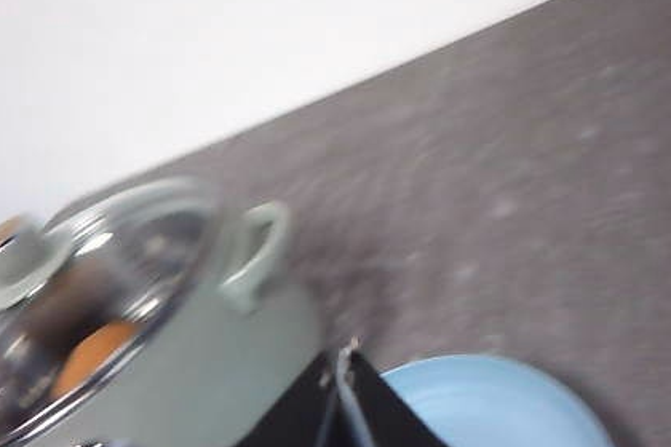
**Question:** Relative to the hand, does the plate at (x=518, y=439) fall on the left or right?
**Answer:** That's right.

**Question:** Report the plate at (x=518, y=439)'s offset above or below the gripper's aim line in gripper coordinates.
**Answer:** Move the gripper 153mm down.

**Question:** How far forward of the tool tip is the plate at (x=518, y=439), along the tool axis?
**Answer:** 179mm more.

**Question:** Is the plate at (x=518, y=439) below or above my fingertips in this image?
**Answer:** In the image, the plate at (x=518, y=439) is below the fingertips.

